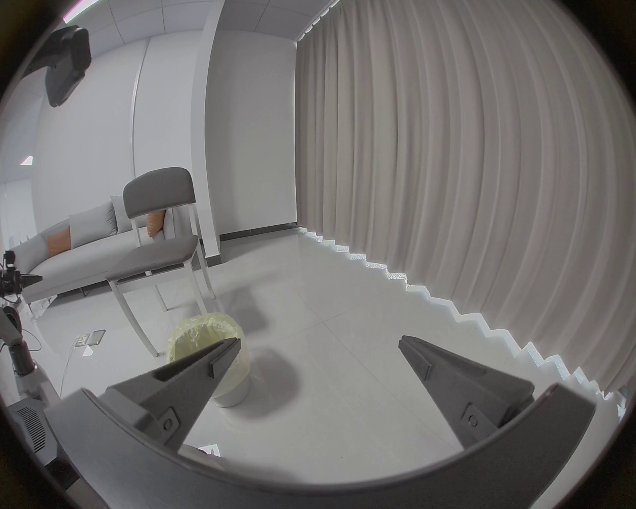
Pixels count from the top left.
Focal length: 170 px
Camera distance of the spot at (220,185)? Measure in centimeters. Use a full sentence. The camera sees the spot at (220,185) at a depth of 180.9 cm.
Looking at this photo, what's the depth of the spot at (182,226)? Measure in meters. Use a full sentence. Measured from the camera, the spot at (182,226) is 1.152 m away.
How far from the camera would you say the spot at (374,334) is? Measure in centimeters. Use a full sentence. Relative to the camera, the spot at (374,334) sits at a depth of 74.0 cm.
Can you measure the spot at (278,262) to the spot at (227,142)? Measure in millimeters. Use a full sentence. The spot at (278,262) and the spot at (227,142) are 1598 mm apart.
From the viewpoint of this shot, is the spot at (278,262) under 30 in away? no
